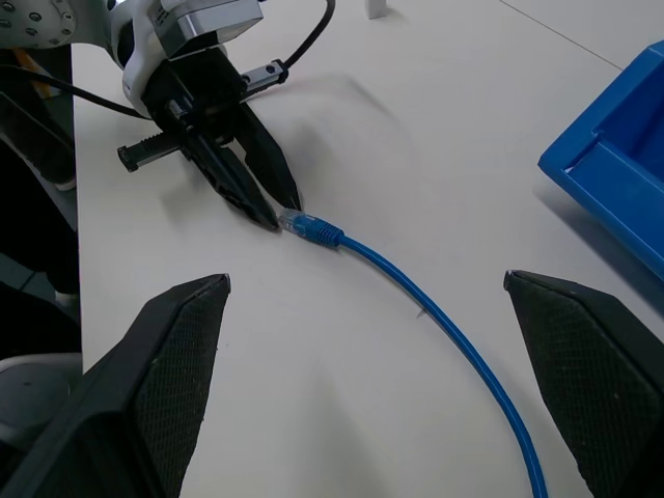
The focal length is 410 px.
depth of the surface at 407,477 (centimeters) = 16.2
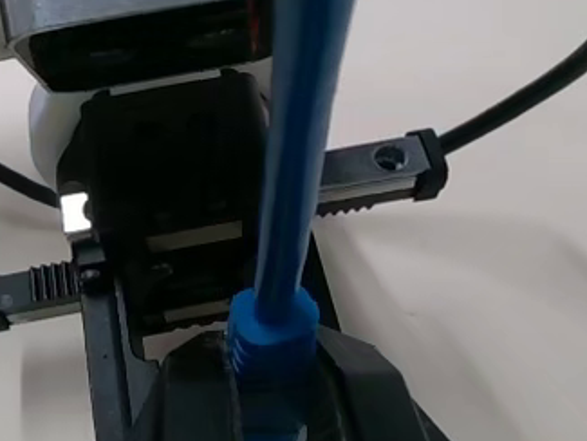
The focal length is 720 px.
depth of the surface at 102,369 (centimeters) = 11.7
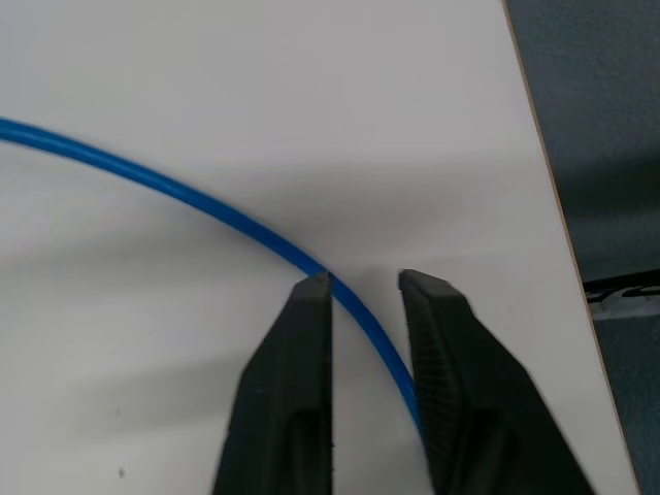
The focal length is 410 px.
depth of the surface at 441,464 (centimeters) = 7.0
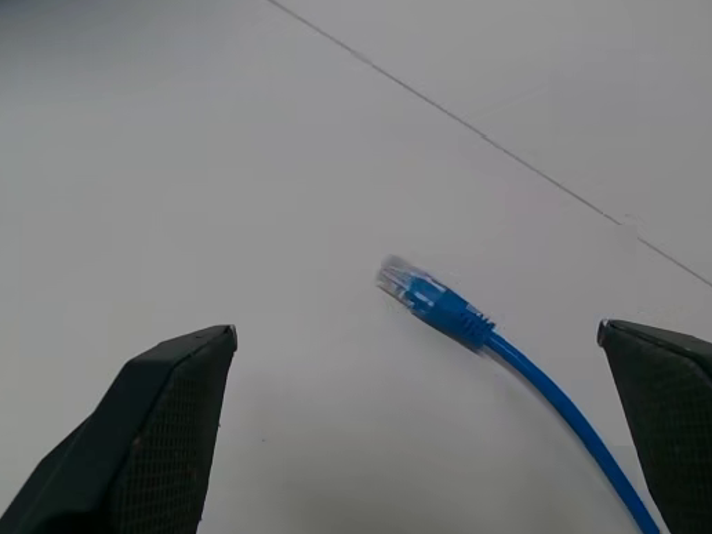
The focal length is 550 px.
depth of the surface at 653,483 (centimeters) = 8.2
